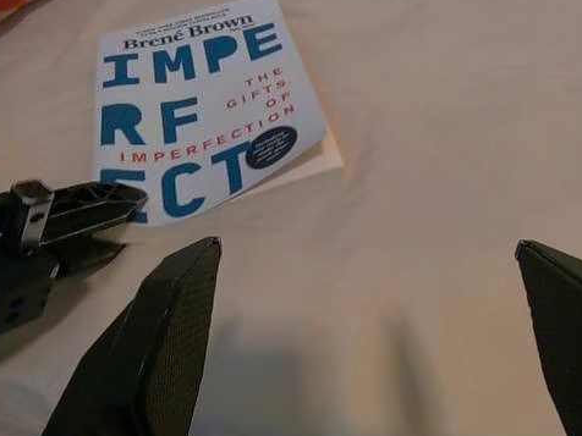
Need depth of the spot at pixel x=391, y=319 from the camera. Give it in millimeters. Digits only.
213
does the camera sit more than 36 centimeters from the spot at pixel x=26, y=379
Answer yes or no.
no
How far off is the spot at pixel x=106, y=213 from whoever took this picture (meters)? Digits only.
0.250
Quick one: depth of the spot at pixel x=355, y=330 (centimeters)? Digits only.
21.2
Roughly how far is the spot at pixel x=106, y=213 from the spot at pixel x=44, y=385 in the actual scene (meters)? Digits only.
0.080
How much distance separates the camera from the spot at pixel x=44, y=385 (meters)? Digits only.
0.225
